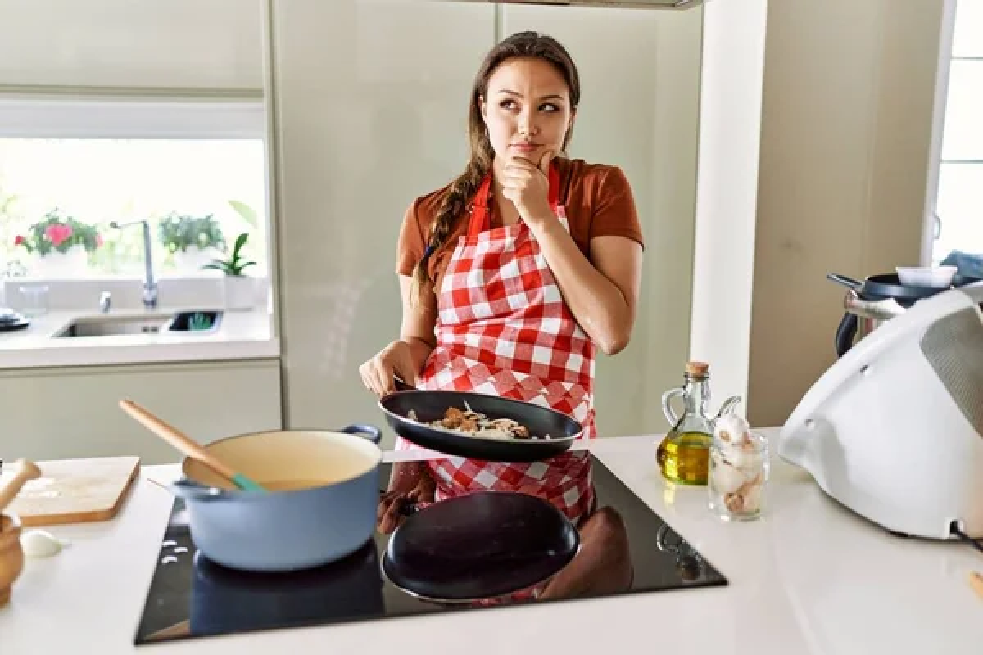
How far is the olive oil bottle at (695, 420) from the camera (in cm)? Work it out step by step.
Edge pixels: (708, 365), (664, 478)
Physical size parallel to the image plane ≈ 13.7 cm
Apparent size = √((708 − 664)² + (478 − 365)²) = 121 px
Focal length ≈ 870 px
Distance from the camera = focal length × physical size ÷ apparent size = 870 × 13.7 ÷ 121 = 98.5 cm
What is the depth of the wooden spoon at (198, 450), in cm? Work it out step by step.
Edge pixels: (119, 401), (255, 491)
Physical size parallel to the image plane ≈ 14.0 cm
Apparent size = √((255 − 119)² + (491 − 401)²) = 163 px
Distance from the camera = focal length × physical size ÷ apparent size = 870 × 14.0 ÷ 163 = 74.7 cm
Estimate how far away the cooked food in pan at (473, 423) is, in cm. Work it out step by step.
Edge pixels: (408, 411), (538, 436)
Physical size parallel to the image plane ≈ 15.7 cm
Apparent size = √((538 − 408)² + (436 − 411)²) = 132 px
Distance from the camera = focal length × physical size ÷ apparent size = 870 × 15.7 ÷ 132 = 103.5 cm
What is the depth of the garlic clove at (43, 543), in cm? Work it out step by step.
Edge pixels: (20, 543), (62, 543)
Physical size parallel to the image plane ≈ 3.7 cm
Apparent size = 62 − 20 = 42 px
Distance from the camera = focal length × physical size ÷ apparent size = 870 × 3.7 ÷ 42 = 76.6 cm
